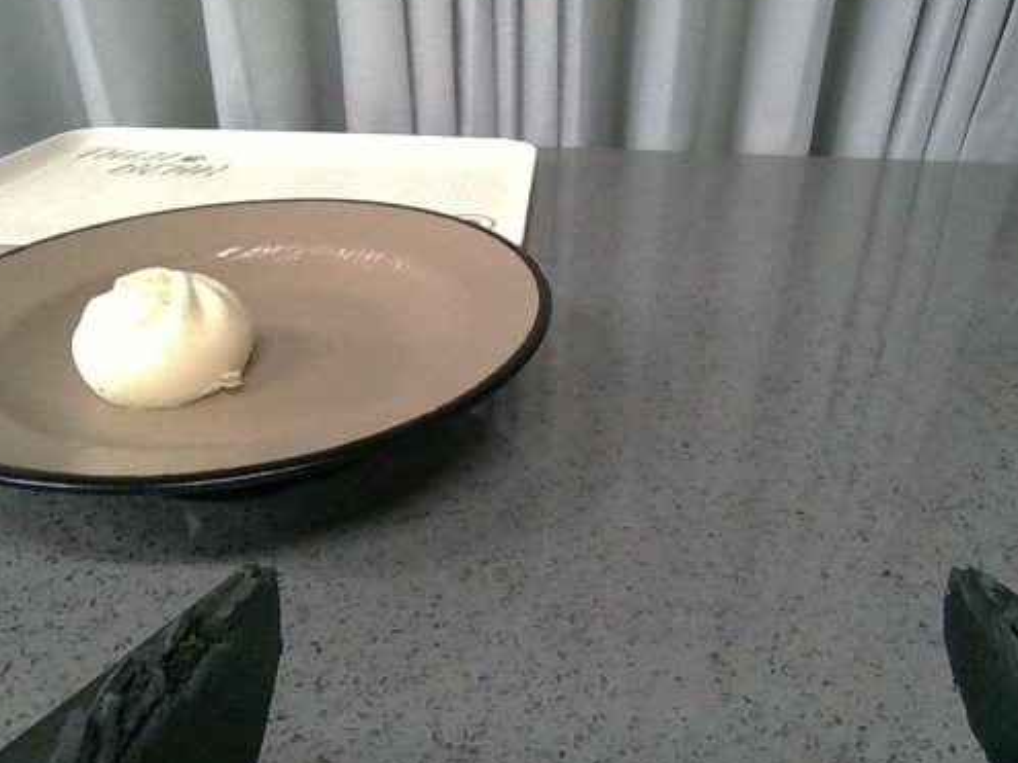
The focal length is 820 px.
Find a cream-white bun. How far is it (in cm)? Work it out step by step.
Location: (165, 336)
Edge pixels: (73, 338), (253, 338)
Size in the image = 253 - 73 = 180 px
Real size ≈ 5.8 cm
Distance from the camera = focal length * real size / size in the image = 820 * 5.8 / 180 = 26.4 cm
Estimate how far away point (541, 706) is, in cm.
20.1
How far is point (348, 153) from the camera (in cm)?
65.4
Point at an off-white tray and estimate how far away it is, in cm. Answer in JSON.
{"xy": [319, 173], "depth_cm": 60.9}
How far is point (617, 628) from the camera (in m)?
0.223
